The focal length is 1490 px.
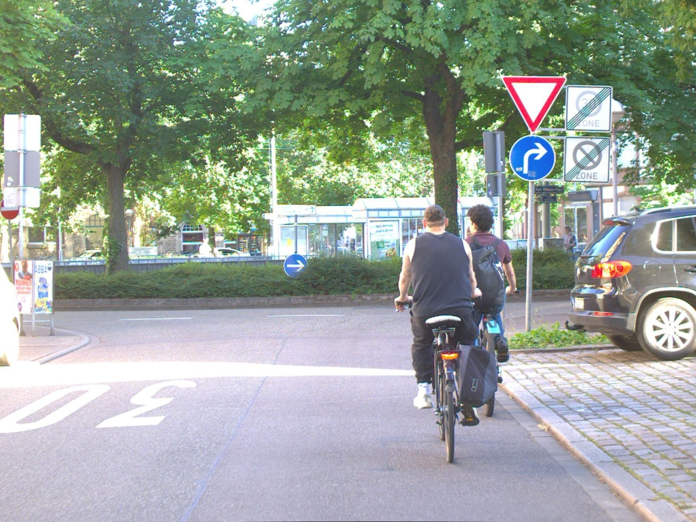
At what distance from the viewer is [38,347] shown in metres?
21.7

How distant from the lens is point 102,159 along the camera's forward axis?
4206cm

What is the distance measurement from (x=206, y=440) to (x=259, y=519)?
3.33m

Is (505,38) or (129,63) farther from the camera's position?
(129,63)

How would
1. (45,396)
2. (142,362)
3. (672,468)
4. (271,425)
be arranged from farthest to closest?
1. (142,362)
2. (45,396)
3. (271,425)
4. (672,468)

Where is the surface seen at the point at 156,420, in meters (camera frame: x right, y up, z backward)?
(-1.59, -1.32, -12.42)

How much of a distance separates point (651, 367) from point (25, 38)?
18.2 m

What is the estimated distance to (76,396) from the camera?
1500 cm

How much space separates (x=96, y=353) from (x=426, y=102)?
20.0 meters

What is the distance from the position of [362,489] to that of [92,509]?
164 centimetres

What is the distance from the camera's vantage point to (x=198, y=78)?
39.2 metres

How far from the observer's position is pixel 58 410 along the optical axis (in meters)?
13.7

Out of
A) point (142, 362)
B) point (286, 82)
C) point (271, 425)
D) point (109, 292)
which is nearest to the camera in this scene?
point (271, 425)

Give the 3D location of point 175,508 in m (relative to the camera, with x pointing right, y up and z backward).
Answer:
(-0.96, -1.37, -8.32)

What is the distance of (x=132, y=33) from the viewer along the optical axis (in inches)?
1427

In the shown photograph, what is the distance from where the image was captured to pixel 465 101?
121ft

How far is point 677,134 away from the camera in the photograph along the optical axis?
38948 millimetres

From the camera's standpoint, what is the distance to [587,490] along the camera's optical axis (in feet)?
29.4

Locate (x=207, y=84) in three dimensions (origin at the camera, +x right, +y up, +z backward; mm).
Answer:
(-3499, 4356, -37046)

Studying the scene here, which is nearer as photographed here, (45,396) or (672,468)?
(672,468)

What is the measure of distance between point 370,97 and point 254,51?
12.0 ft

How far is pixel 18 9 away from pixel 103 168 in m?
11.6

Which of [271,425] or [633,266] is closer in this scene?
[271,425]
